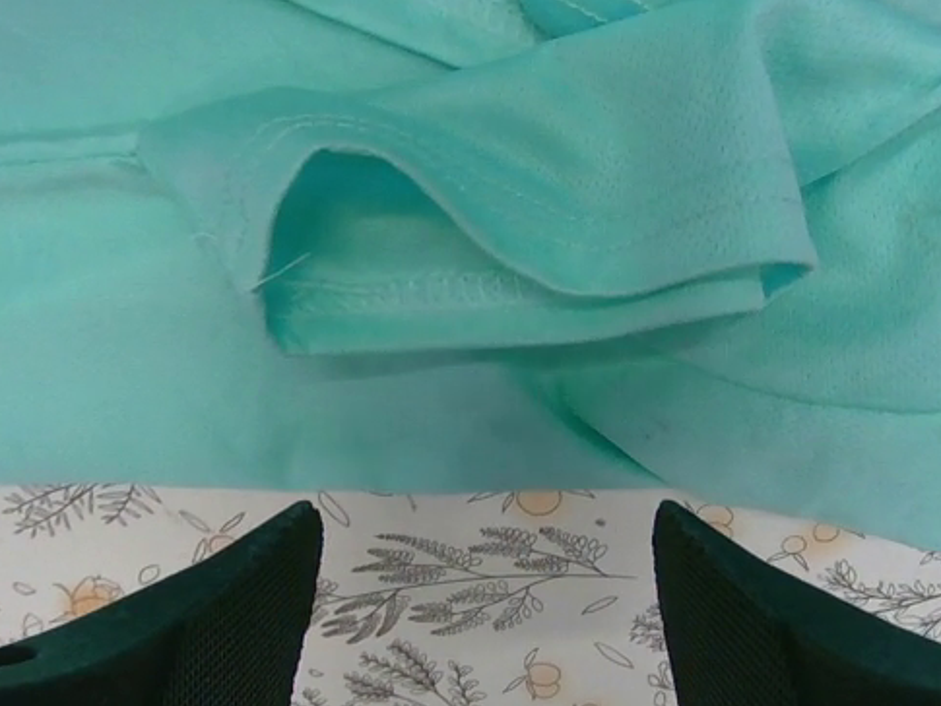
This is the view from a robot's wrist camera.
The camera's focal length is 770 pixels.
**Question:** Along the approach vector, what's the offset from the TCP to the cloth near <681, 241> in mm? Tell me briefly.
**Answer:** The axial distance from the jaws to the cloth near <681, 241> is 22 millimeters.

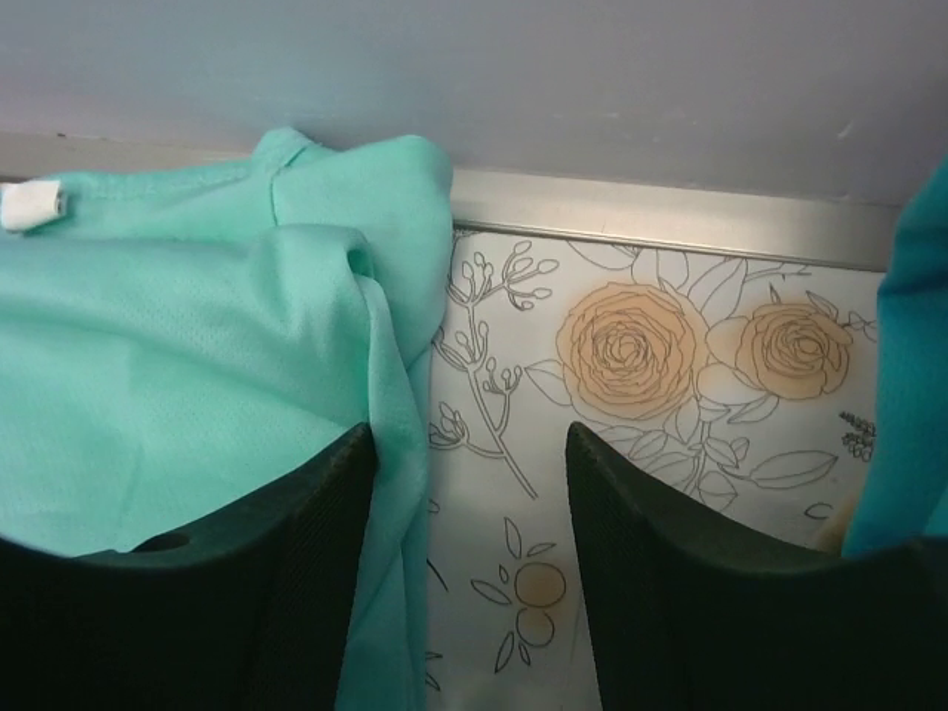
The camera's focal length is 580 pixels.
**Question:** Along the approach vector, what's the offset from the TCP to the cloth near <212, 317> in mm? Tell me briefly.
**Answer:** The axial distance from the jaws to the cloth near <212, 317> is 23 millimeters.

